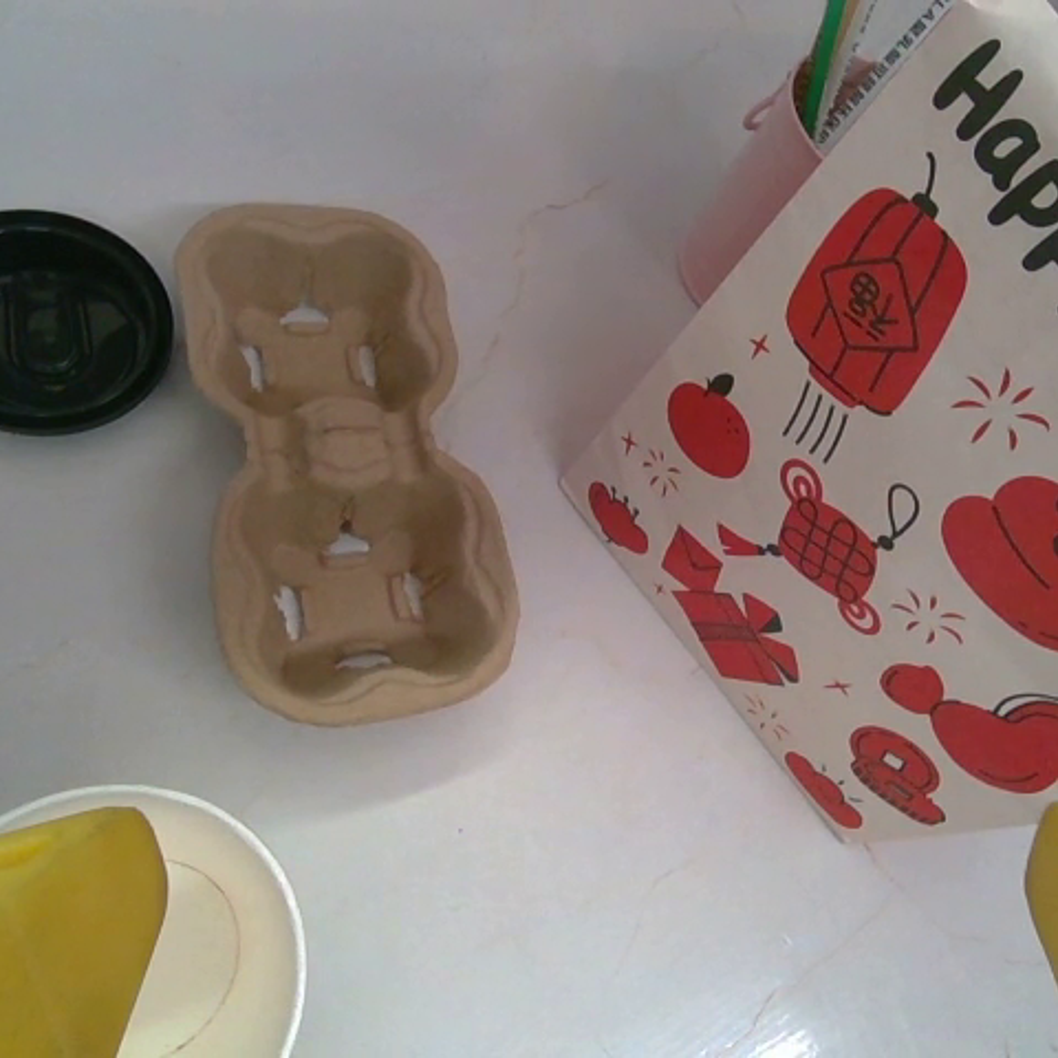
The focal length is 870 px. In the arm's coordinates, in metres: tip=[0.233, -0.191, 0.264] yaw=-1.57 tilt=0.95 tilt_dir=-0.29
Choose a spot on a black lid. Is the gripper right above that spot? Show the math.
Black lid: at (31, 318)
Spot straight below the gripper: (332, 909)
Offset right in the picture ≈ -0.141 m
Offset up in the picture ≈ 0.209 m
Picture right, in the arm's axes = (cos(yaw), sin(yaw)) = (cos(-1.57), sin(-1.57)) = (0.001, -1.000)
Picture up, in the arm's axes = (-sin(yaw), cos(yaw)) = (1.000, 0.001)
Move = offset right × picture right + offset up × picture up = -0.141 × (0.001, -1.000) + 0.209 × (1.000, 0.001) = (0.209, 0.141) m
New position = tip + move = (0.233, -0.191) + (0.209, 0.141) = (0.442, -0.050) m
Length of the move = √(0.209² + 0.141²) = 0.252 m
Lined up (within 0.02 m)? 0.252 ≥ 0.02, so no
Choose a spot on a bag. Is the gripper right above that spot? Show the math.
Bag: at (946, 468)
Spot straight below the gripper: (332, 909)
Offset right in the picture ≈ 0.137 m
Offset up in the picture ≈ 0.111 m
Picture right, in the arm's axes = (cos(yaw), sin(yaw)) = (cos(-1.57), sin(-1.57)) = (0.001, -1.000)
Picture up, in the arm's axes = (-sin(yaw), cos(yaw)) = (1.000, 0.001)
Move = offset right × picture right + offset up × picture up = 0.137 × (0.001, -1.000) + 0.111 × (1.000, 0.001) = (0.111, -0.137) m
New position = tip + move = (0.233, -0.191) + (0.111, -0.137) = (0.344, -0.328) m
Length of the move = √(0.111² + (-0.137)²) = 0.176 m
Lined up (within 0.02 m)? 0.176 ≥ 0.02, so no
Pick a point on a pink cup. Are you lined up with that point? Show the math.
Pink cup: at (781, 155)
Spot straight below the gripper: (332, 909)
Offset right in the picture ≈ 0.150 m
Offset up in the picture ≈ 0.310 m
Picture right, in the arm's axes = (cos(yaw), sin(yaw)) = (cos(-1.57), sin(-1.57)) = (0.001, -1.000)
Picture up, in the arm's axes = (-sin(yaw), cos(yaw)) = (1.000, 0.001)
Move = offset right × picture right + offset up × picture up = 0.150 × (0.001, -1.000) + 0.310 × (1.000, 0.001) = (0.310, -0.150) m
New position = tip + move = (0.233, -0.191) + (0.310, -0.150) = (0.543, -0.341) m
Length of the move = √(0.310² + (-0.150)²) = 0.344 m
Lined up (within 0.02 m)? 0.344 ≥ 0.02, so no
